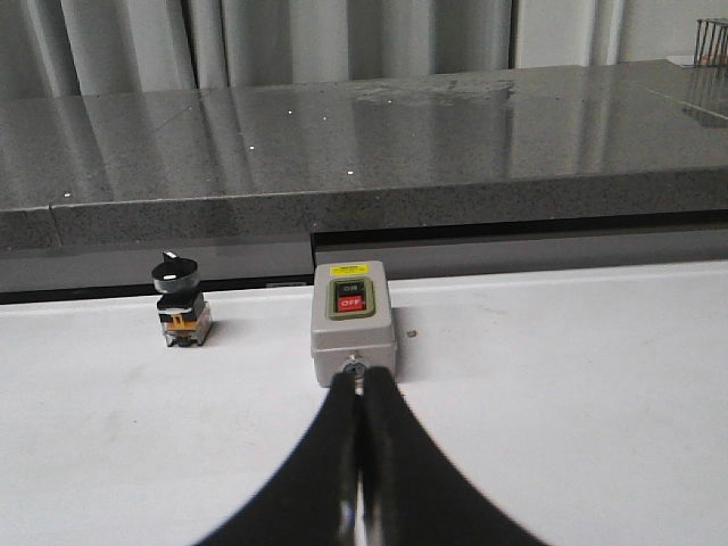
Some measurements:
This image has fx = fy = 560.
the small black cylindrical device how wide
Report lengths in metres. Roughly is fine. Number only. 0.03
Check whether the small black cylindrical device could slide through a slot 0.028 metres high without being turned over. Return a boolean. false
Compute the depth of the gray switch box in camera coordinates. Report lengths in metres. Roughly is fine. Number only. 0.37
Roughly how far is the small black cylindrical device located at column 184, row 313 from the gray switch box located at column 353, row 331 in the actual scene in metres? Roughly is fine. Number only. 0.14
